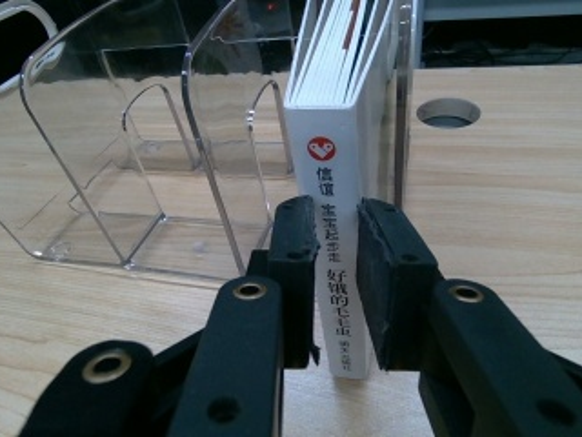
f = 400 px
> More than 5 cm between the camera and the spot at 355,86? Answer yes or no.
yes
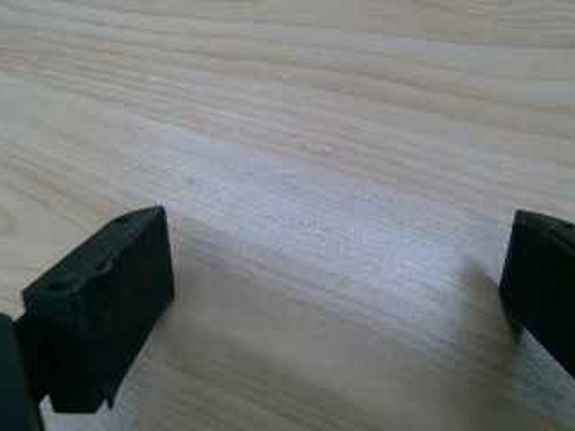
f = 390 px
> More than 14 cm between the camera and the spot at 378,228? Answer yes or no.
no
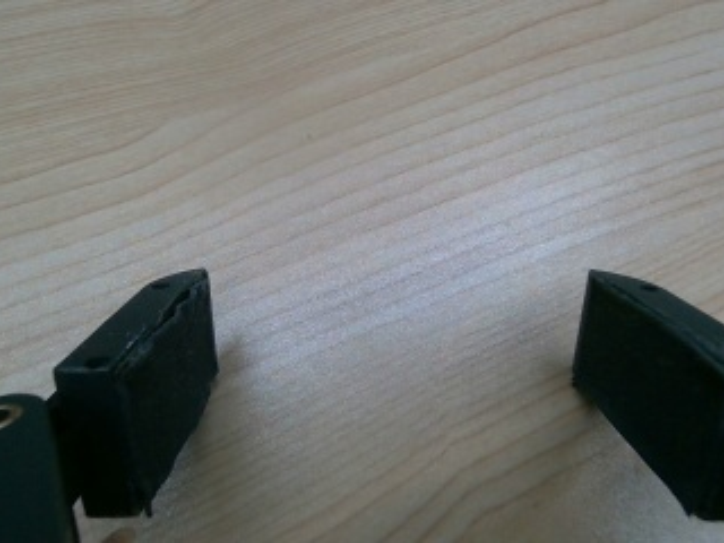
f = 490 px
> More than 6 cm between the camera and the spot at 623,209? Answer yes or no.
yes
